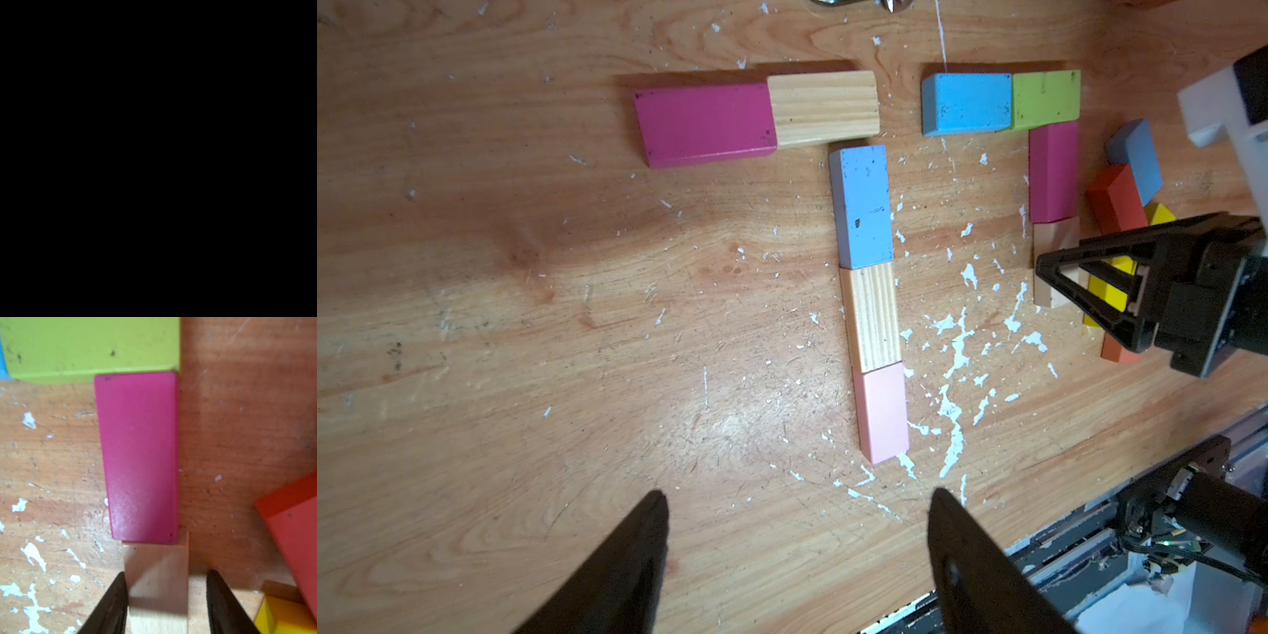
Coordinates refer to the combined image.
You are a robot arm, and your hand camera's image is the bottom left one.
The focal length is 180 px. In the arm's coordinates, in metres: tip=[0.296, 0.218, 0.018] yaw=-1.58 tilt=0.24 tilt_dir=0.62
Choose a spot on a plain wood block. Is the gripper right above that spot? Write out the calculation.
Plain wood block: pixel (157, 589)
Where the gripper would land: (169, 581)
Error right in the image ~ -0.004 m
Error up in the image ~ 0.006 m (measured parallel to the ground, though from here the point appears below the landing spot)
Image right, in the arm's axes = (cos(yaw), sin(yaw)) = (cos(-1.58), sin(-1.58)) = (-0.009, -1.000)
Image up, in the arm's axes = (-sin(yaw), cos(yaw)) = (1.000, -0.009)
Move = error right * image right + error up * image up = -0.004 * (-0.009, -1.000) + 0.006 * (1.000, -0.009) = (0.006, 0.004) m
Target = tip + move = (0.296, 0.218) + (0.006, 0.004) = (0.302, 0.222) m
Length of the move = sqrt(0.006**2 + 0.004**2) = 0.007 m
Lined up (within 0.02 m)? 0.007 < 0.02, so yes
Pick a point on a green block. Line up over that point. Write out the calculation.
Green block: pixel (87, 345)
Where the gripper would land: (169, 581)
Error right in the image ~ -0.026 m
Error up in the image ~ 0.097 m
Image right, in the arm's axes = (cos(yaw), sin(yaw)) = (cos(-1.58), sin(-1.58)) = (-0.009, -1.000)
Image up, in the arm's axes = (-sin(yaw), cos(yaw)) = (1.000, -0.009)
Move = error right * image right + error up * image up = -0.026 * (-0.009, -1.000) + 0.097 * (1.000, -0.009) = (0.097, 0.025) m
Target = tip + move = (0.296, 0.218) + (0.097, 0.025) = (0.393, 0.243) m
Length of the move = sqrt(0.097**2 + 0.025**2) = 0.100 m
Lined up already (within 0.02 m)? 0.100 >= 0.02, so no
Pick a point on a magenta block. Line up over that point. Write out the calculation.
Magenta block: pixel (141, 458)
Where the gripper would land: (169, 581)
Error right in the image ~ -0.010 m
Error up in the image ~ 0.063 m
Image right, in the arm's axes = (cos(yaw), sin(yaw)) = (cos(-1.58), sin(-1.58)) = (-0.009, -1.000)
Image up, in the arm's axes = (-sin(yaw), cos(yaw)) = (1.000, -0.009)
Move = error right * image right + error up * image up = -0.010 * (-0.009, -1.000) + 0.063 * (1.000, -0.009) = (0.063, 0.009) m
Target = tip + move = (0.296, 0.218) + (0.063, 0.009) = (0.359, 0.227) m
Length of the move = sqrt(0.063**2 + 0.009**2) = 0.064 m
Lined up already (within 0.02 m)? 0.064 >= 0.02, so no
